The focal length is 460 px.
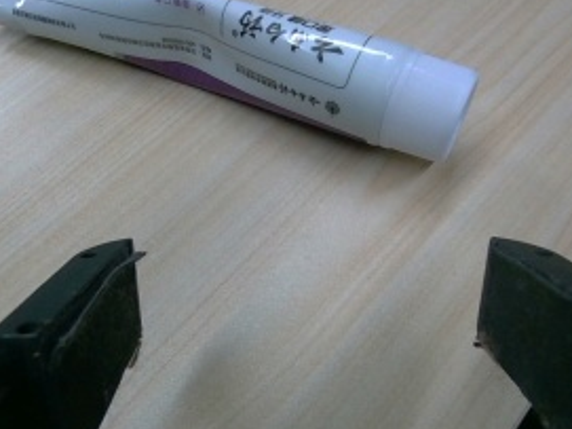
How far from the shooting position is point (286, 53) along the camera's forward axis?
133 mm

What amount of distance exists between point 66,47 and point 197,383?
148 mm

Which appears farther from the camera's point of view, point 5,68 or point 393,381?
point 5,68

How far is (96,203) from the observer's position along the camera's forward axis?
0.149 metres

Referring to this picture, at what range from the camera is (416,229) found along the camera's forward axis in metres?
0.135

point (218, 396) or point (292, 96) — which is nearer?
point (218, 396)

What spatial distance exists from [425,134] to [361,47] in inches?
1.15

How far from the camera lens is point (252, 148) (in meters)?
0.155

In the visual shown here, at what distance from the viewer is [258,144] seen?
15.5 cm

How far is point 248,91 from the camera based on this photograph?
15.2 centimetres

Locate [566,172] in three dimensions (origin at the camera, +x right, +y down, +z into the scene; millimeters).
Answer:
(85, -13, 140)

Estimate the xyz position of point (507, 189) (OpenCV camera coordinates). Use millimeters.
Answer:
(67, -8, 139)

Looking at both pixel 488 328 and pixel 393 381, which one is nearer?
pixel 488 328

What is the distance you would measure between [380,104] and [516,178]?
50 mm

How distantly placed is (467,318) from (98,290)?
0.093 m

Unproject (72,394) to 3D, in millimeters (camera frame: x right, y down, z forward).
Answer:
(-31, 26, 66)

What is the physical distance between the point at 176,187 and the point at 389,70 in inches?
2.94

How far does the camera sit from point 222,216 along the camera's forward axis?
143 millimetres

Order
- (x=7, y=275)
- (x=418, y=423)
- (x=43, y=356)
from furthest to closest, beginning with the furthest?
(x=7, y=275)
(x=418, y=423)
(x=43, y=356)

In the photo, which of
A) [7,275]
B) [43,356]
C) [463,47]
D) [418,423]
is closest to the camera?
[43,356]

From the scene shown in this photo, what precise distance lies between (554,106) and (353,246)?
0.273 feet

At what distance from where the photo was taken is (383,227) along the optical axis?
13.7cm

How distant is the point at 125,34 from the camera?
6.30 inches
